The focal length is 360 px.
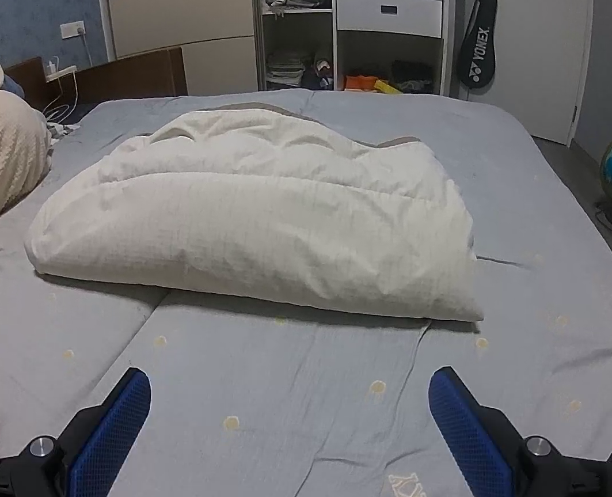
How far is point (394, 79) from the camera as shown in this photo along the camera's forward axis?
1.79m

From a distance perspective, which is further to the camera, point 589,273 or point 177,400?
point 589,273

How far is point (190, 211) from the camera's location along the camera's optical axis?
321mm

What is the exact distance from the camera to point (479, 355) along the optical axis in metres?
0.29

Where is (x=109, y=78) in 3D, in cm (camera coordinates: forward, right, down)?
(120.7, -81.5, -73.5)

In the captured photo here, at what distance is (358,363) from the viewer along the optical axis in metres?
0.28

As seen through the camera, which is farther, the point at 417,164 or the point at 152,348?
the point at 417,164

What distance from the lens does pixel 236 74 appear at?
159.2cm

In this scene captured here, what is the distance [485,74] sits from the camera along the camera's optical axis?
1.76m

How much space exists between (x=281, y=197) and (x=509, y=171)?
51.8 cm

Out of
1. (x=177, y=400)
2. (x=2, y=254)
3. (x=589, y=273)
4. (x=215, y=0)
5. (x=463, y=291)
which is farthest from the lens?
(x=215, y=0)

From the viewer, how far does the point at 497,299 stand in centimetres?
34.6

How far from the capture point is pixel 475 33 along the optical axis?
1616mm

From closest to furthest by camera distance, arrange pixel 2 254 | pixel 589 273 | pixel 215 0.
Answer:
pixel 589 273 < pixel 2 254 < pixel 215 0

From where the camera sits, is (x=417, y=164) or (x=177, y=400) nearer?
(x=177, y=400)

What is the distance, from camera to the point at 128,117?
3.493 feet

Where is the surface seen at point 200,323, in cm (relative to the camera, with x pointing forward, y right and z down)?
(31.6, -9.8, 7.0)

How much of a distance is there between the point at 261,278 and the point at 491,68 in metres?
2.14

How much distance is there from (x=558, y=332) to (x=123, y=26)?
2.22m

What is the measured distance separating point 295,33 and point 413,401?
189.2cm

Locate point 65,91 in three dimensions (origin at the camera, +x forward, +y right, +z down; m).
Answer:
(1.234, -1.083, -0.745)

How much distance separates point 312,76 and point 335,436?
1.94 metres

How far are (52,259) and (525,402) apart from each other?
0.53 metres
